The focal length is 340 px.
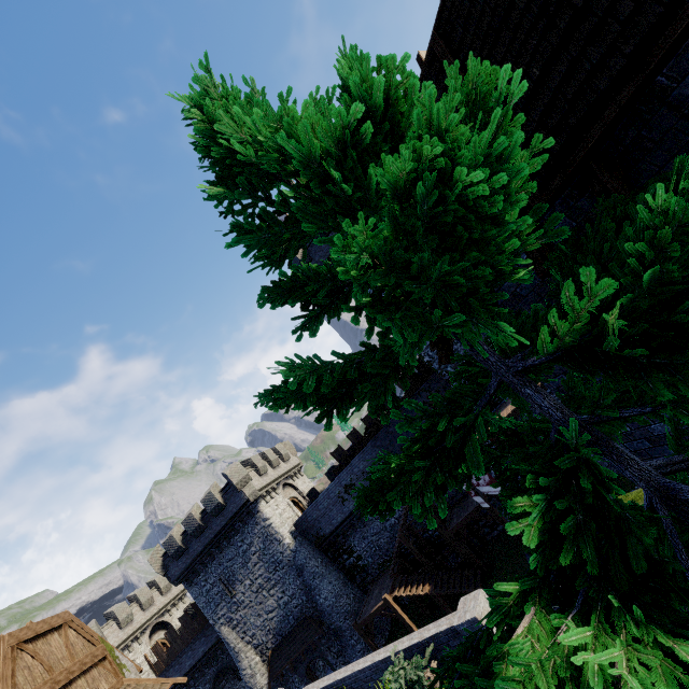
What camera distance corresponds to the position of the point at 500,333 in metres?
1.96

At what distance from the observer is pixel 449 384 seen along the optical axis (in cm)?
2364

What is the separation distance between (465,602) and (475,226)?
12989 millimetres

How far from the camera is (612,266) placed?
2338mm

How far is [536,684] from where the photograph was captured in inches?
72.9

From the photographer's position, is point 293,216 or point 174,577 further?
point 174,577

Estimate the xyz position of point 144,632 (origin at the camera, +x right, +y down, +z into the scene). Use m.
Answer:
(-19.27, 27.79, 33.25)

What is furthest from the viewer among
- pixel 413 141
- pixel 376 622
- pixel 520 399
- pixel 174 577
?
pixel 174 577

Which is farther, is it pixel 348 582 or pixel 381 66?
pixel 348 582

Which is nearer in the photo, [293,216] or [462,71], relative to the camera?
[293,216]

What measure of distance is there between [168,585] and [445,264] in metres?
48.7

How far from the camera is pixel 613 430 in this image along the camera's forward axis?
3.05 metres

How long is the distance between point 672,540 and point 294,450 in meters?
37.6

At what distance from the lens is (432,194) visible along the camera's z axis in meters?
1.49

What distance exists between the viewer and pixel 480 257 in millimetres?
1829

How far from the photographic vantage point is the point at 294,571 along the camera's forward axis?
26469 mm

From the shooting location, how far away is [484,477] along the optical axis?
18812mm

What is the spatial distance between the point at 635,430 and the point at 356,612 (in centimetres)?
2661

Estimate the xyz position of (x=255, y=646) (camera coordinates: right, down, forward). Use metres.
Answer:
(-6.87, 23.37, 26.66)

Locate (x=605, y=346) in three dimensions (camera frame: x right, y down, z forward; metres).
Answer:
(1.56, 0.01, 2.06)

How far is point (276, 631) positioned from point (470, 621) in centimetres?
2319

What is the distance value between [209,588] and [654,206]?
35628 mm

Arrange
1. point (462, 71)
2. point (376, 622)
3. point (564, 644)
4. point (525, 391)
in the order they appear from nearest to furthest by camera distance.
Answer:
point (564, 644) < point (525, 391) < point (462, 71) < point (376, 622)
